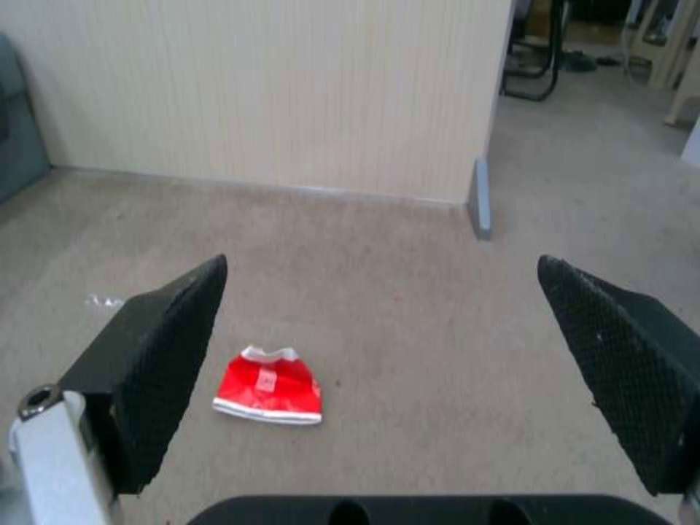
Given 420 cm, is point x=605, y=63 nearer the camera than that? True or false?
True
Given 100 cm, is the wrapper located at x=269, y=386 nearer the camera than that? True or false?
True
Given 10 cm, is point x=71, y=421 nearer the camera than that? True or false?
True
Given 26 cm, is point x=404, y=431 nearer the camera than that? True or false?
False
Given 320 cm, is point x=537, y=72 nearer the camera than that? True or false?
True
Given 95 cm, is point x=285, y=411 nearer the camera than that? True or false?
True
